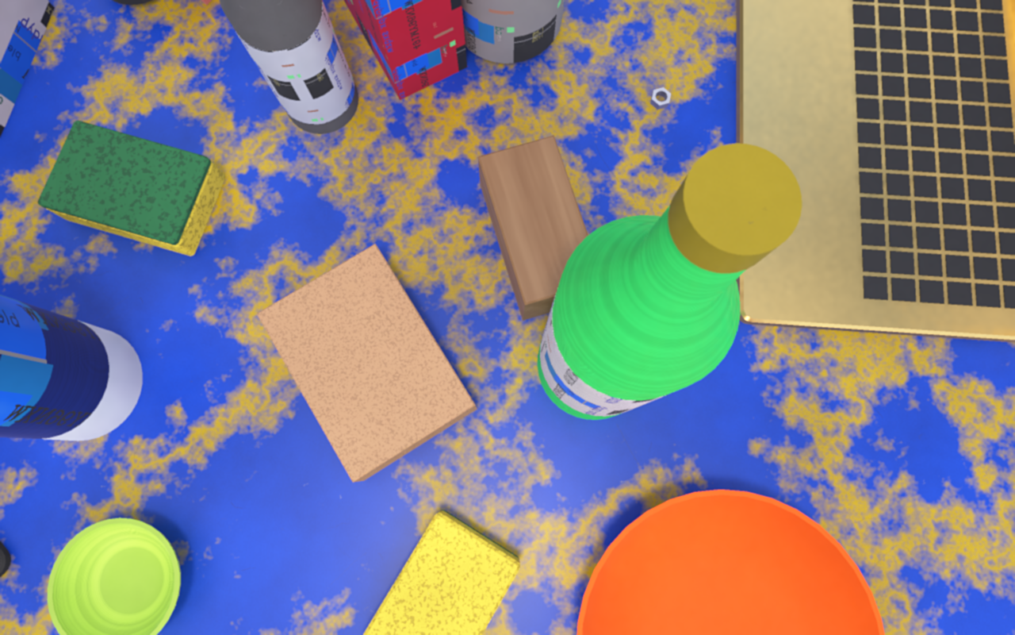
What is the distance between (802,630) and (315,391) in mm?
336

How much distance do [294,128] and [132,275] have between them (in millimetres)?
154

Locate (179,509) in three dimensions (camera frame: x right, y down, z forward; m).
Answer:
(-0.213, 0.125, 0.448)

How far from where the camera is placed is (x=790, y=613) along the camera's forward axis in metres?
0.43

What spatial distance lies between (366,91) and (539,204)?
0.564ft

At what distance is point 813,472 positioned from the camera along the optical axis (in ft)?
1.49

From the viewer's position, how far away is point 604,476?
1.488 feet

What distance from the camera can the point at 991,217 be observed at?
18.80 inches

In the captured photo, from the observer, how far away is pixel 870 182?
48.3 cm

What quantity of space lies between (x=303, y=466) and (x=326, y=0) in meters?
0.35

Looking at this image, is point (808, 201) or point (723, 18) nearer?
point (808, 201)

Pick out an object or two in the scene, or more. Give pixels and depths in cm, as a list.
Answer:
- sponge (132, 187): 46.0 cm
- bottle (664, 286): 21.5 cm

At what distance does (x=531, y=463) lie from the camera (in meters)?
0.46

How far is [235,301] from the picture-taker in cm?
47.7

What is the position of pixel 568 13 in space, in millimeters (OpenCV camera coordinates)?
(47, -231, 523)

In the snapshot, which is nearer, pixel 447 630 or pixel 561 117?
pixel 447 630

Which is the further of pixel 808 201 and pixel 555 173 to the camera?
pixel 808 201

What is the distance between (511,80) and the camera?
51.2cm
